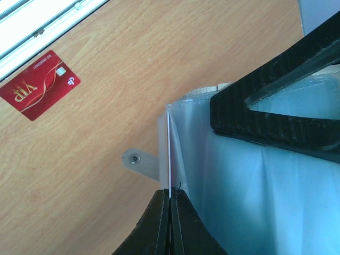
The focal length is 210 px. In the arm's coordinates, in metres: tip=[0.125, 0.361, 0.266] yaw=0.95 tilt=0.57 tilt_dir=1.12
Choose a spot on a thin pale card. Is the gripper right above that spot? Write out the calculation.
Thin pale card: pixel (169, 148)
Spot straight below the gripper: (75, 96)
Gap right in the picture: about 0.007 m
Gap up in the picture: about 0.019 m, after correcting for the viewing angle (in raw pixels, the point is below the landing spot)
Picture right, in the arm's axes = (cos(yaw), sin(yaw)) = (cos(0.95), sin(0.95)) = (0.582, 0.813)
Picture up, in the arm's axes = (-sin(yaw), cos(yaw)) = (-0.813, 0.582)
Move = gap right * picture right + gap up * picture up = 0.007 * (0.582, 0.813) + 0.019 * (-0.813, 0.582) = (-0.011, 0.017) m
New position = tip + move = (0.125, 0.361) + (-0.011, 0.017) = (0.114, 0.378) m
Distance to move = sqrt((-0.011)^2 + 0.017^2) = 0.02025 m
Lined up (within 0.02 m)? 0.02025 >= 0.02, so no
